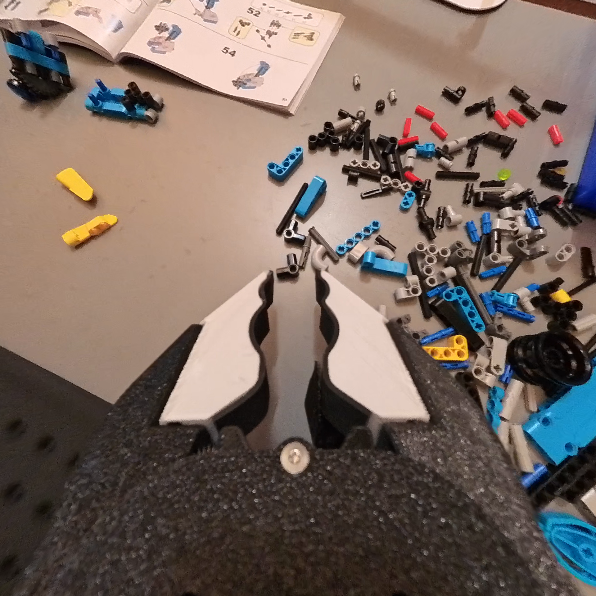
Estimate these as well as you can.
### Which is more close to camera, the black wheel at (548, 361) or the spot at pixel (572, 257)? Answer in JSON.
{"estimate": "black wheel at (548, 361)"}

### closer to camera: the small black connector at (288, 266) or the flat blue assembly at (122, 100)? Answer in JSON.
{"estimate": "small black connector"}

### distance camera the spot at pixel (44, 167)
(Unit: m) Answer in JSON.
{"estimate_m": 0.213}

